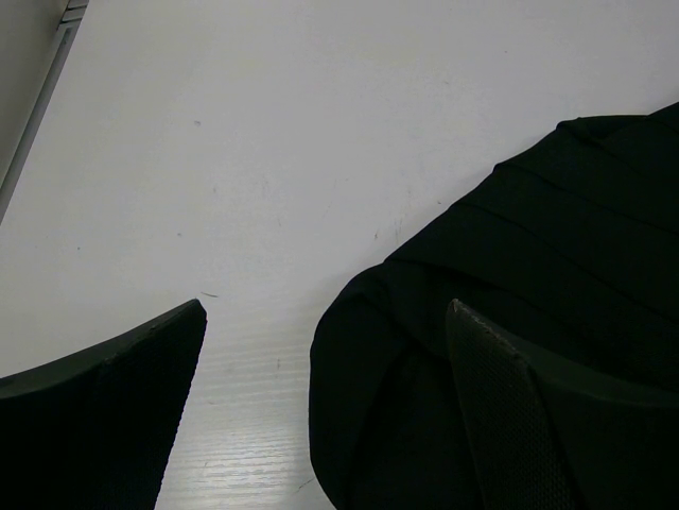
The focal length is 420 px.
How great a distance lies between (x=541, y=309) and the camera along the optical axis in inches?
8.23

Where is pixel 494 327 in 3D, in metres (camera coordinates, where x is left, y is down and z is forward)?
(-0.042, 0.019, 0.113)

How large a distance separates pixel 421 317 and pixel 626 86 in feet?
0.845

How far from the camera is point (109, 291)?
27.6 centimetres

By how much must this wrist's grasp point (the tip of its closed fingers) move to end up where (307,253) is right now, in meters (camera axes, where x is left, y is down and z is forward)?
(0.015, -0.020, 0.121)

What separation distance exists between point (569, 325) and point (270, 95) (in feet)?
0.949

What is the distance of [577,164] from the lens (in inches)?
10.25

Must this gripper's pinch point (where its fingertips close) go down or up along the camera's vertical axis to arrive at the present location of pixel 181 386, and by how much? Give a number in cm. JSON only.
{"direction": "down", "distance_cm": 2.2}

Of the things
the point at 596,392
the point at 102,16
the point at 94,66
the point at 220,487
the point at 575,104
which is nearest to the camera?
the point at 596,392

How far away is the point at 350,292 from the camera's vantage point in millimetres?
220

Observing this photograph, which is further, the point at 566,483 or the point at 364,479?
the point at 364,479

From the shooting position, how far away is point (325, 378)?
0.634 feet

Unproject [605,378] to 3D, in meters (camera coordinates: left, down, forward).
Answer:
(-0.052, 0.023, 0.081)

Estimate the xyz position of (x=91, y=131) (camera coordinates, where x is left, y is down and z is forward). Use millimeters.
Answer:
(220, -113, 366)

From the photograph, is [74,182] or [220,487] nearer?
[220,487]

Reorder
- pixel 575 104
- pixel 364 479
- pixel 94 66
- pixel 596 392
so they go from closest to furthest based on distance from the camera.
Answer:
pixel 596 392 → pixel 364 479 → pixel 575 104 → pixel 94 66

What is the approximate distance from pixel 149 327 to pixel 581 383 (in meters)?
0.103

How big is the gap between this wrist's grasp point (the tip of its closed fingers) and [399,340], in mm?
65

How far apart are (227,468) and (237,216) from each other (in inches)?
6.31

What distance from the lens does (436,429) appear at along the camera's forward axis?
0.591ft

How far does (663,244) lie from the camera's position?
225 mm

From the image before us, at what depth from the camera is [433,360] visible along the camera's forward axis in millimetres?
196

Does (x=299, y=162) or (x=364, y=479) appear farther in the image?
(x=299, y=162)

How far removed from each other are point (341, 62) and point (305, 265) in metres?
0.206

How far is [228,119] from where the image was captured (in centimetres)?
34.8

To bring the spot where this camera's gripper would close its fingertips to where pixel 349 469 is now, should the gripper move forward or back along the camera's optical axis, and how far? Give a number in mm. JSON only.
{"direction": "forward", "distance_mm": 23}

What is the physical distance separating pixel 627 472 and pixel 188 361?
0.381 ft
